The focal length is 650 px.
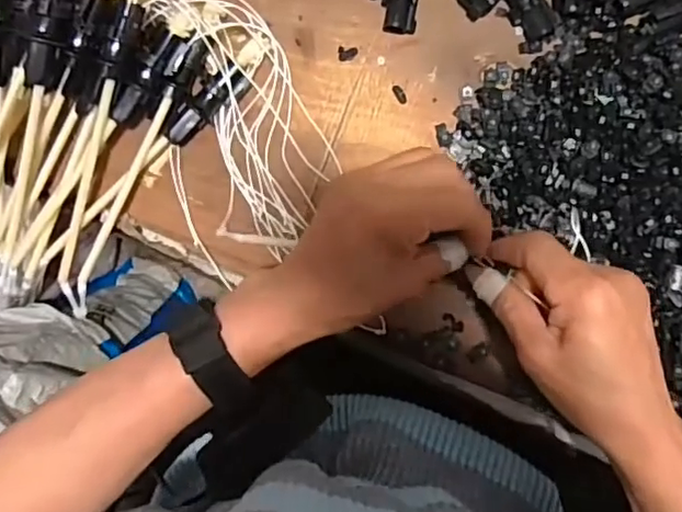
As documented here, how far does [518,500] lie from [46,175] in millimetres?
355

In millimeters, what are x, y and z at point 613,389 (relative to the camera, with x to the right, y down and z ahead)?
(128, 60, 312)

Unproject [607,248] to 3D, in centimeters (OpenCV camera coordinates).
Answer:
(16.4, -0.7, 39.8)

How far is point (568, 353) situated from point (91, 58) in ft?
1.061

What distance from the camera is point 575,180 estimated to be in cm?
39.8

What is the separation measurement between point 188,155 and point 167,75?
0.059 m

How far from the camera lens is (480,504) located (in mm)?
379

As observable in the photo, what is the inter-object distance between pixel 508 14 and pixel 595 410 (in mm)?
253

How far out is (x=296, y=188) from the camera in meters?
0.428

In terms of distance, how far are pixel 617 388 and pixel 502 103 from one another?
19.0 centimetres

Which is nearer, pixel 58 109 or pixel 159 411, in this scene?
pixel 159 411

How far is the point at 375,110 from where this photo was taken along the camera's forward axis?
0.425 m

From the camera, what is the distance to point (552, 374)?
324 millimetres

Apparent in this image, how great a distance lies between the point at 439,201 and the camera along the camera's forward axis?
1.043 feet

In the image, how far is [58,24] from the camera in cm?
36.8

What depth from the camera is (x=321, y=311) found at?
1.071ft

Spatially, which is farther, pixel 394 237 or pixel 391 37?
pixel 391 37

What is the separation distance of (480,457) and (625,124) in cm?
21.8

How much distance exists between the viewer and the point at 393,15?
407mm

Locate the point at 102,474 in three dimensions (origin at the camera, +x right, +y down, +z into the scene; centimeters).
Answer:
(-11.4, 10.1, 32.4)
